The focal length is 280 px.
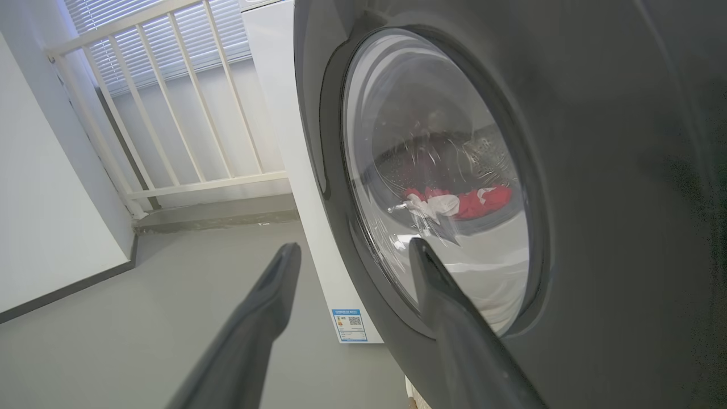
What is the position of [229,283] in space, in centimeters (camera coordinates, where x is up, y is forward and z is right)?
(-27.8, 91.8, -44.1)

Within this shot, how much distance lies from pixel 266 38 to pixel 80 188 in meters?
1.03

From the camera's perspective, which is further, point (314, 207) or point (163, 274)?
point (163, 274)

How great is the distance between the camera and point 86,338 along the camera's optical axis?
30.46 inches

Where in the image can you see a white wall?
(45, 216)

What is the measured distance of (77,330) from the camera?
81.2cm

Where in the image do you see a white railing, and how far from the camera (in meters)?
[171, 96], 1.092 meters

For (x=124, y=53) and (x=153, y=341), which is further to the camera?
(x=124, y=53)

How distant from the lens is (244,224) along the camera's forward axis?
4.249 feet

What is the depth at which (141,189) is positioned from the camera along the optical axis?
1.32 metres

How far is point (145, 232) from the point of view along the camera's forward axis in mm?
1365

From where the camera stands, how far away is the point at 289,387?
567 millimetres

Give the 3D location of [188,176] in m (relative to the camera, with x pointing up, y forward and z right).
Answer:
(0.103, 1.270, -0.802)

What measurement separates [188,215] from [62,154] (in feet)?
1.81

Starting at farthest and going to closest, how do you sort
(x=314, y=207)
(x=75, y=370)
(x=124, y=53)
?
(x=124, y=53) → (x=75, y=370) → (x=314, y=207)

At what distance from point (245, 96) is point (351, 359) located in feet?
3.16

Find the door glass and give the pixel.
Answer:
[448,201]

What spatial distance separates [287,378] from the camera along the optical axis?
0.59 meters

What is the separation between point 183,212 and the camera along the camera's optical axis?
1395mm

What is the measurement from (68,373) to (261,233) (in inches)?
27.49
